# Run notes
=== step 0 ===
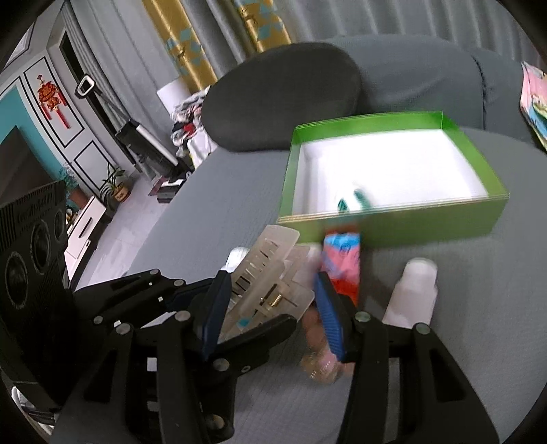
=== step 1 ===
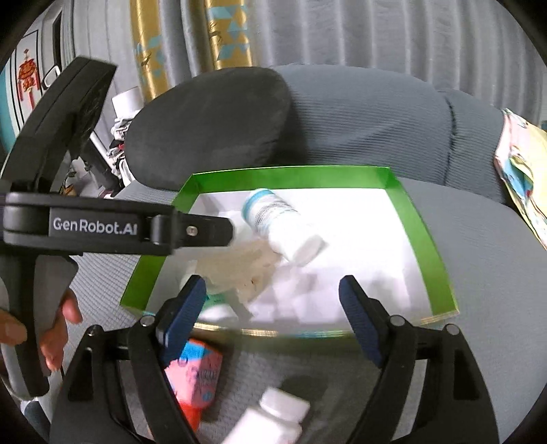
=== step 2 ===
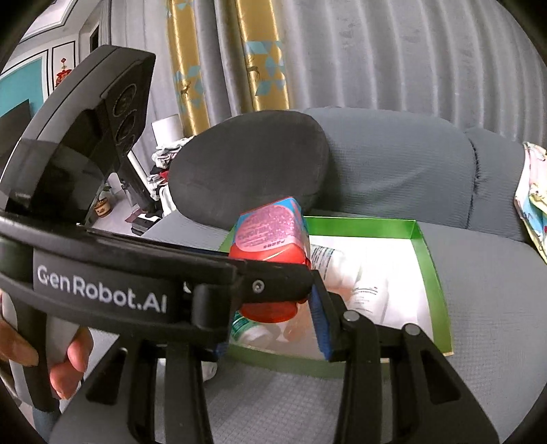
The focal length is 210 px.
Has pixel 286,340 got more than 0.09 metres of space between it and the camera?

Yes.

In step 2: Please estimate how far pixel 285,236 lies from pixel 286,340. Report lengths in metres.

~0.161 metres.

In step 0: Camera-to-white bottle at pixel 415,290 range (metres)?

~0.143 metres.

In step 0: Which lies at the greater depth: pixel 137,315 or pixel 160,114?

Pixel 160,114.

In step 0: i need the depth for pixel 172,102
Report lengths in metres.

~0.890 metres.

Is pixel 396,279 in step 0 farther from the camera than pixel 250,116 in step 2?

No.

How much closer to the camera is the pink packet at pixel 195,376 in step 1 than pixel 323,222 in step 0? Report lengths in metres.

0.086 metres.

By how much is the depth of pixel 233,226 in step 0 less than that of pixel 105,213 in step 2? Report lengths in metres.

1.322 metres.

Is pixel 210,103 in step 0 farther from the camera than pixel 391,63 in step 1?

No.

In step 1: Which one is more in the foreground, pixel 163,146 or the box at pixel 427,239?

The box at pixel 427,239.

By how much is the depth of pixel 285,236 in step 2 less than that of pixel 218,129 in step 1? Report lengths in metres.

0.185 metres.

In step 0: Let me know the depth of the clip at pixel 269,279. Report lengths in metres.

~0.114 metres.

